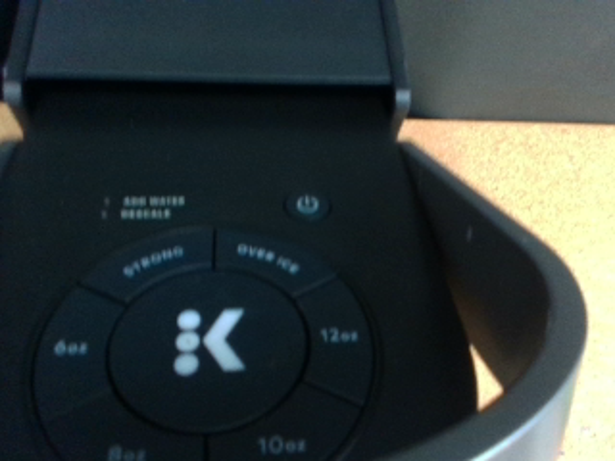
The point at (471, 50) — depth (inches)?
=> 18.3 inches, roughly.
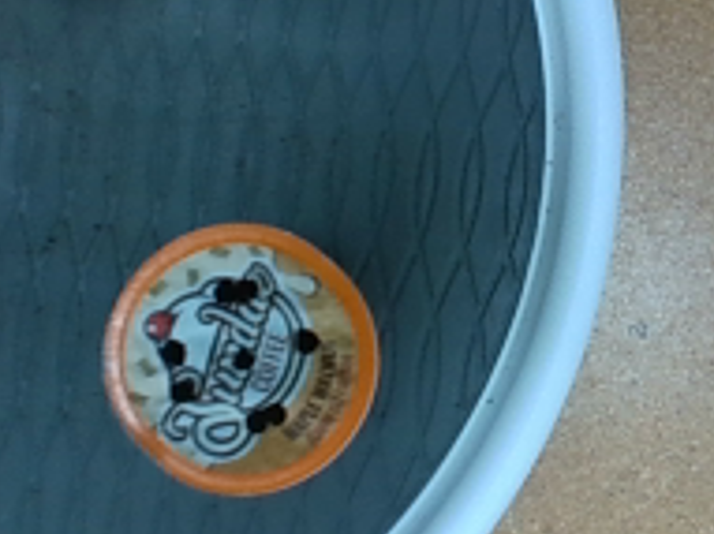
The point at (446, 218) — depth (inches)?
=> 10.1 inches, roughly.
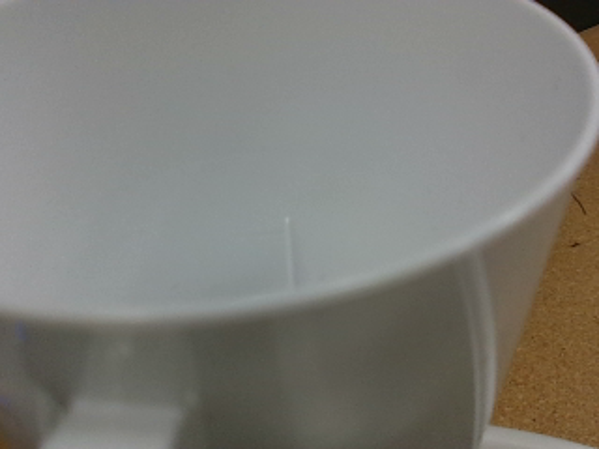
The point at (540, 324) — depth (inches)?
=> 17.7 inches, roughly.
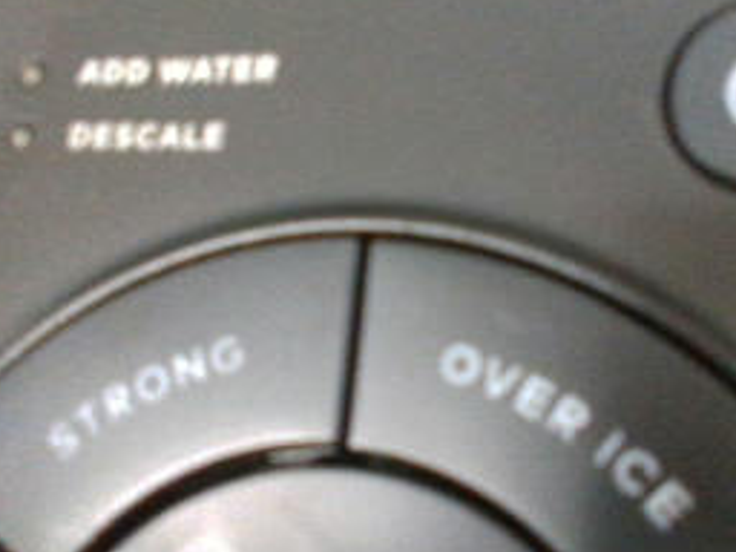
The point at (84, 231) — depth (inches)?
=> 2.4 inches, roughly.
